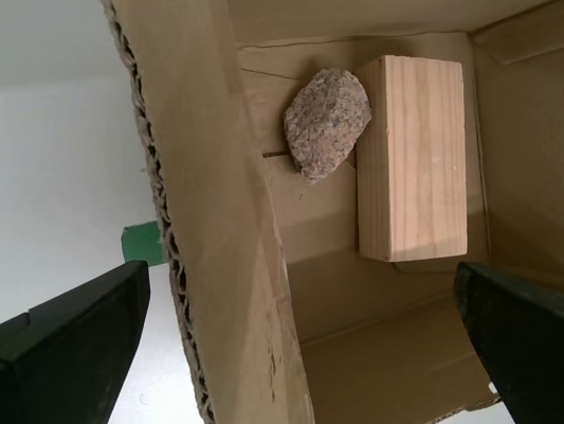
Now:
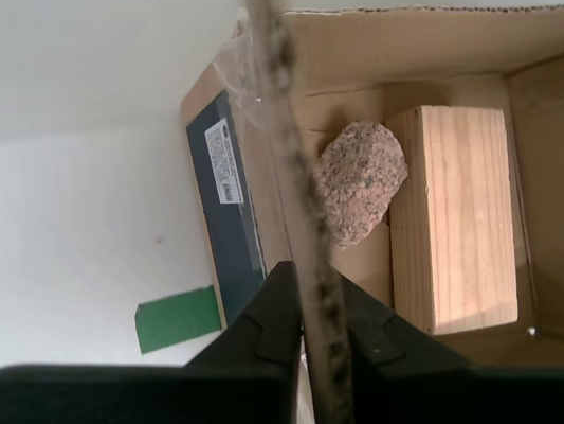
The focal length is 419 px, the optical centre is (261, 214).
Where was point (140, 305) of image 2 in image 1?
[125, 228]
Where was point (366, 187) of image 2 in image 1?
[334, 126]
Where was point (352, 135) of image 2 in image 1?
[322, 81]
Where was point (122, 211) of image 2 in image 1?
[110, 143]
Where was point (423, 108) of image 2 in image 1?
[387, 57]
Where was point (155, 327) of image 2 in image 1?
[139, 248]
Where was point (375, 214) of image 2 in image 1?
[341, 151]
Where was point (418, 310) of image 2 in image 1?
[378, 240]
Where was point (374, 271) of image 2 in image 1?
[342, 209]
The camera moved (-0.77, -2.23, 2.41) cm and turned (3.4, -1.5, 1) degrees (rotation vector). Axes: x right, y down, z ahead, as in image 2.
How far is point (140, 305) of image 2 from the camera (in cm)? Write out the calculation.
Same point in image 1: (125, 228)
Lens distortion: small
Corrected for the turn = (125, 228) rotated by (-3.4, 1.5, -1) degrees = (137, 255)
Parallax in y = 255 - 305 = -50 px
Pixels from centre = 255 - 214 = 41 px
Depth = (focal length * move down - pixels from centre * move ahead) / parallax = (419 * (-2.23) - 41 * 2.41) / (-50) = (-934.37 - 98.81) / (-50) = -1033.18 / (-50) = 20.7 cm
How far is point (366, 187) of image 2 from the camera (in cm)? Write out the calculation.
Same point in image 1: (334, 126)
Lens distortion: small
Corrected for the turn = (334, 126) rotated by (-3.4, 1.5, -1) degrees = (343, 150)
Parallax in y = 150 - 187 = -37 px
Pixels from centre = 150 - 214 = -64 px
Depth = (focal length * move down - pixels from centre * move ahead) / parallax = (419 * (-2.23) - (-64) * 2.41) / (-37) = (-934.37 - (-154.24)) / (-37) = -780.13 / (-37) = 21.1 cm
